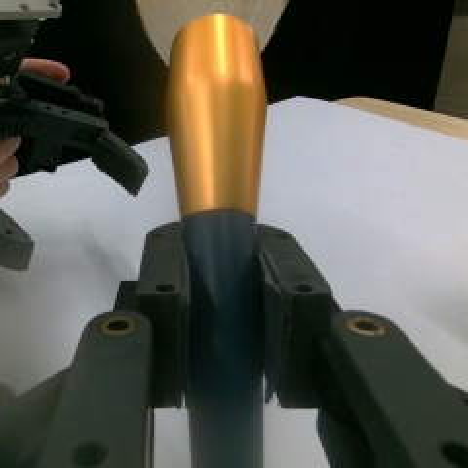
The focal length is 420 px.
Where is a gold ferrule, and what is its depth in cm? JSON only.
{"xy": [215, 100], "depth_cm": 8.3}
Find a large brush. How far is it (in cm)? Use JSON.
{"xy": [215, 34], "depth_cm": 8.6}
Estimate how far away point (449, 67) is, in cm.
143.5
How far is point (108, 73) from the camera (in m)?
0.891
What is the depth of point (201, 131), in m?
0.084
